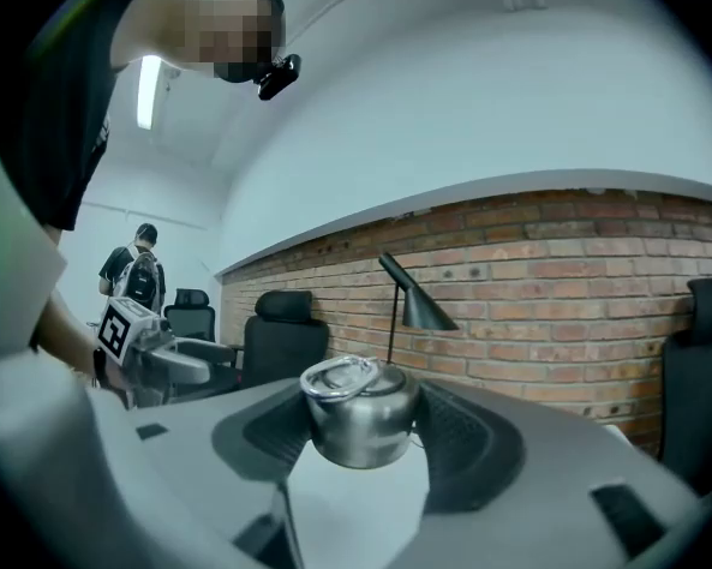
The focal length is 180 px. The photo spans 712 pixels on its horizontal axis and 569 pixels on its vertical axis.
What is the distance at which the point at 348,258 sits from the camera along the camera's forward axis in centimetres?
82.8

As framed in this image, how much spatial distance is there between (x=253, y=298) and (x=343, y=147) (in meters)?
1.349

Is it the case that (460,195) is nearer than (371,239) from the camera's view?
Yes

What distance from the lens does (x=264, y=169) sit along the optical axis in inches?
58.57

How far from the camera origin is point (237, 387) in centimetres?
109.6

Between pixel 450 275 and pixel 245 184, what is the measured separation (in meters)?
2.470

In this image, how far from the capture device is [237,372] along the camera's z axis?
1.289 meters

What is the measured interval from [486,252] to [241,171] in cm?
329.5

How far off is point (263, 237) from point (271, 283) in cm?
34.4

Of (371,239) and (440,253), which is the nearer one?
(440,253)

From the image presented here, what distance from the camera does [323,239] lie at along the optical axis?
0.962 meters

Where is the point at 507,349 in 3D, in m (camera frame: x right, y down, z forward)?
(0.432, 0.186, 0.406)

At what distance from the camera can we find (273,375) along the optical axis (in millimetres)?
814

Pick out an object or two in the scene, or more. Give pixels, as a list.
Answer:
- lid (388,377)

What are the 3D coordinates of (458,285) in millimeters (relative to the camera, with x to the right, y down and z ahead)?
(322, 1, 525)

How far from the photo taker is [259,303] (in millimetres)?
938

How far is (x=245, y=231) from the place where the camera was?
1.484 meters

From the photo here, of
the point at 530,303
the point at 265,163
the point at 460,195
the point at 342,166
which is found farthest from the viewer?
the point at 265,163
